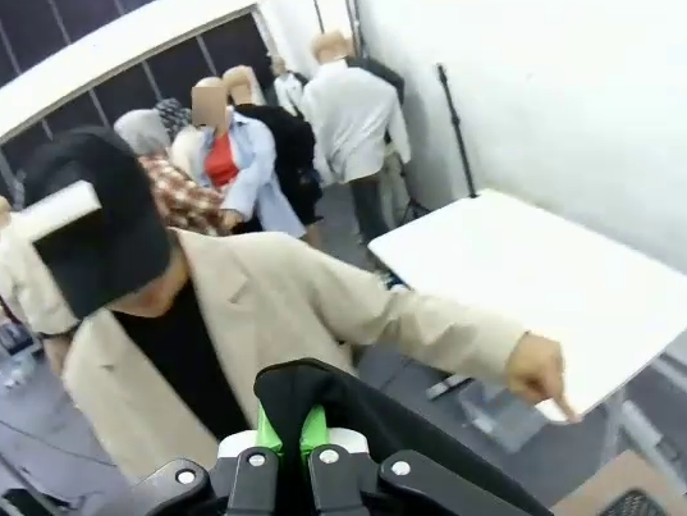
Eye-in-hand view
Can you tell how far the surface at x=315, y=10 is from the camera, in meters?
The camera is 3.83 meters from the surface at x=315, y=10.
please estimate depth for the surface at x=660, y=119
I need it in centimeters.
It's about 136 centimeters away.
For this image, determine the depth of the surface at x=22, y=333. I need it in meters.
Roughly 4.10 meters from the viewpoint.
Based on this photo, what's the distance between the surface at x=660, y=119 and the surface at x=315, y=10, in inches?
It comes to 131 inches.
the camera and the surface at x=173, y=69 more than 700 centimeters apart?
no
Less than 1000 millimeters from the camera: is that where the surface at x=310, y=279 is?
yes
